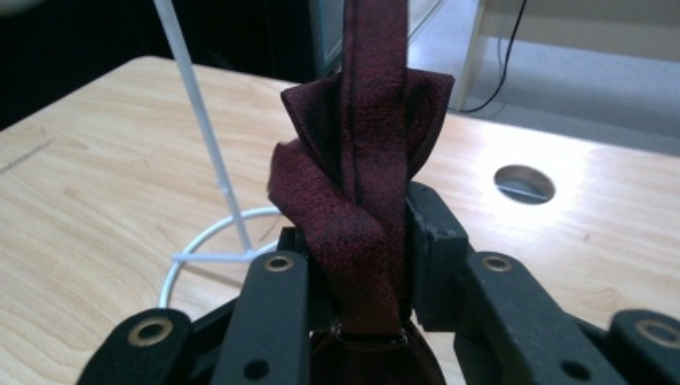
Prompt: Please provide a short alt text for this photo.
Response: A black gripper holds a dark red strap over a light wood-patterned table.

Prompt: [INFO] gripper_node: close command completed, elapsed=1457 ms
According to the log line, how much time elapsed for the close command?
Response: 1457 ms

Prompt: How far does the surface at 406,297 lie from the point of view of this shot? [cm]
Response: 8.4 centimetres

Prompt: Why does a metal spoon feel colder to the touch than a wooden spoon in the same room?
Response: Metal conducts heat away from the skin more quickly than wood does.

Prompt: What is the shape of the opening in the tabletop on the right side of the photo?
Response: It is round.

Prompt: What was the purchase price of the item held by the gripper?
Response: The photo cannot tell its price.

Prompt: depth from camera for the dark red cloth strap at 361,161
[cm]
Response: 8.4 centimetres

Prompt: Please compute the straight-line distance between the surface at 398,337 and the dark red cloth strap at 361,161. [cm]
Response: 4.3 centimetres

